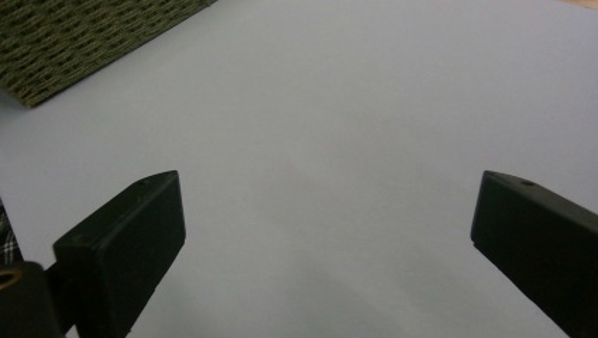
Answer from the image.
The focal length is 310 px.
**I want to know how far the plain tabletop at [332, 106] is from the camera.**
roughly 26.9 cm

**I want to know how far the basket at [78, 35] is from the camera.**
roughly 32.1 cm

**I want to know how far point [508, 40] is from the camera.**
roughly 28.1 cm

